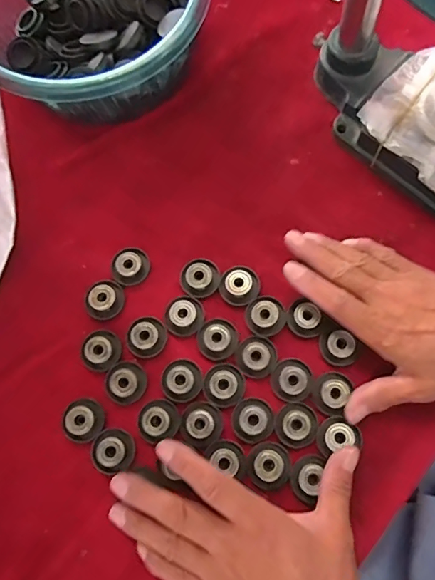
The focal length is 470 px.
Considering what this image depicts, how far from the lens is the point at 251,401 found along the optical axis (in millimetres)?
369

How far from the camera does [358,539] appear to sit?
32.6 cm

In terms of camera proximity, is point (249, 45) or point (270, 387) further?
point (249, 45)

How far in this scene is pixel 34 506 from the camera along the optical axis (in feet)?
1.21

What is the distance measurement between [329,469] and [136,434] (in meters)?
0.15

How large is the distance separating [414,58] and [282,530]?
1.300 ft

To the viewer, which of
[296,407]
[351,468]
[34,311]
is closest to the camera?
[351,468]

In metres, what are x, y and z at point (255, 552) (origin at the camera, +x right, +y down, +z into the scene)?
(0.026, 0.172, 0.311)

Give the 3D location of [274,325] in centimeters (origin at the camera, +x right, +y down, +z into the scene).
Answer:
(4.8, 2.9, 38.2)

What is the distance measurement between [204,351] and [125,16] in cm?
30.8

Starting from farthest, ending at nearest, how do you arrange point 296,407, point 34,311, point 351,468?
1. point 34,311
2. point 296,407
3. point 351,468

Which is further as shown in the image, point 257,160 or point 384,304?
point 257,160

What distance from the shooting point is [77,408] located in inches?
14.74

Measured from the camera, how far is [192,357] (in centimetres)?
38.5

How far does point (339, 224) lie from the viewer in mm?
400

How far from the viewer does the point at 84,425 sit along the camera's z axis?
37.5 cm

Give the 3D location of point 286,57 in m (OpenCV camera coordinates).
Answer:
(0.068, -0.225, 0.442)

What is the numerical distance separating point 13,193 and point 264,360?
24.6cm

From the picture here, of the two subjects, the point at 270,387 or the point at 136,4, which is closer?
the point at 270,387

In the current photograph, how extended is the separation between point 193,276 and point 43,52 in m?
0.25

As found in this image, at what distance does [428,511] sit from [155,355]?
0.27 m

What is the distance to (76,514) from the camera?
371 millimetres

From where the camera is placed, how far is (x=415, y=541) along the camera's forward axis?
1.310 feet
